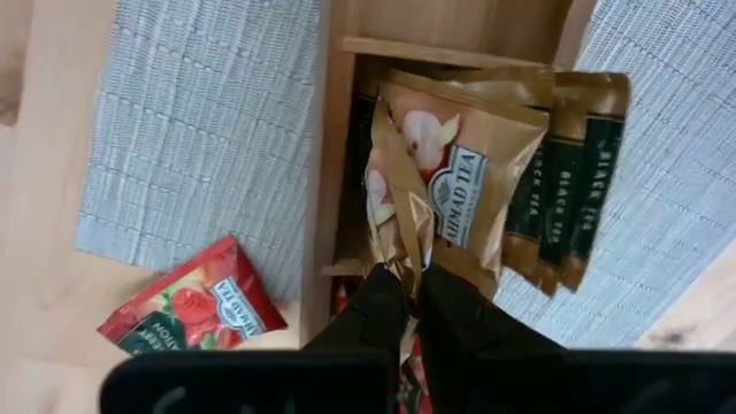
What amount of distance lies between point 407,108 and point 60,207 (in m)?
0.146

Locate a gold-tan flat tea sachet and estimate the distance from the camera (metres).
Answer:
(460, 185), 0.105 metres

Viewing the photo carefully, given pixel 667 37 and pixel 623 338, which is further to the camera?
pixel 623 338

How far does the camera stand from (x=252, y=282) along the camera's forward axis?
0.589 ft

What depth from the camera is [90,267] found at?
16.6 centimetres

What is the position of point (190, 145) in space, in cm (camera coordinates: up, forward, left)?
(2.6, 14.9, 7.2)

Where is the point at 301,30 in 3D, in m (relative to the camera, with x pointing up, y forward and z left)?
(0.067, 0.138, 0.025)

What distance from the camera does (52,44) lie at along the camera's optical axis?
124 millimetres

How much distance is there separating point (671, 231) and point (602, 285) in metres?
0.053

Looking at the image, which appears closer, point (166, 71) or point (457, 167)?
point (457, 167)

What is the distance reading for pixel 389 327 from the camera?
0.066m

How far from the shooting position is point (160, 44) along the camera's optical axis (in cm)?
13.1

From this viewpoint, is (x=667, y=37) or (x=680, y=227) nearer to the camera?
(x=667, y=37)

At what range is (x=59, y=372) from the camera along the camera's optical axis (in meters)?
0.190

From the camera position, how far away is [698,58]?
17.8 cm

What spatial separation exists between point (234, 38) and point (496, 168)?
104 millimetres

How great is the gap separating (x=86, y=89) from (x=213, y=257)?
0.081m

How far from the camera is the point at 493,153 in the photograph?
10.0 cm
